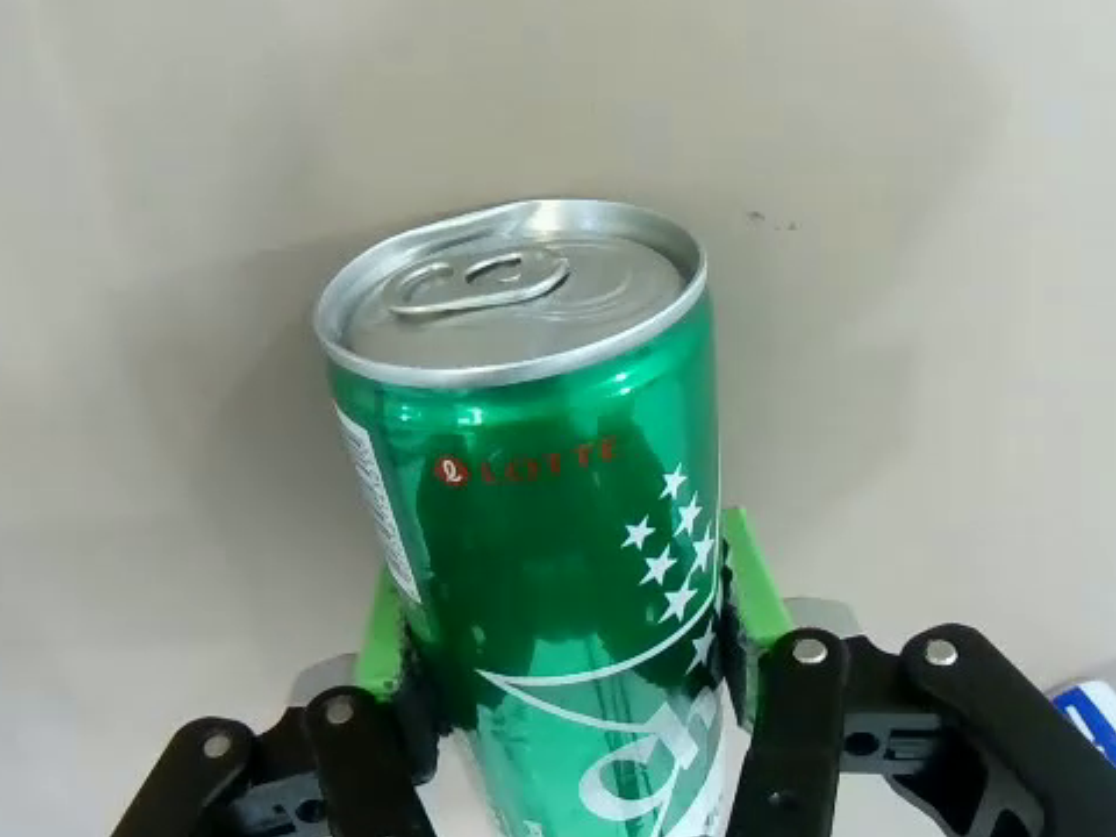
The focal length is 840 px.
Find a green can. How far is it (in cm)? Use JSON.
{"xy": [519, 347], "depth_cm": 10.1}
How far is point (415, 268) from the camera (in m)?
0.126
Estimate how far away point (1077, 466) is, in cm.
17.4
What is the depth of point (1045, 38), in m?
0.126
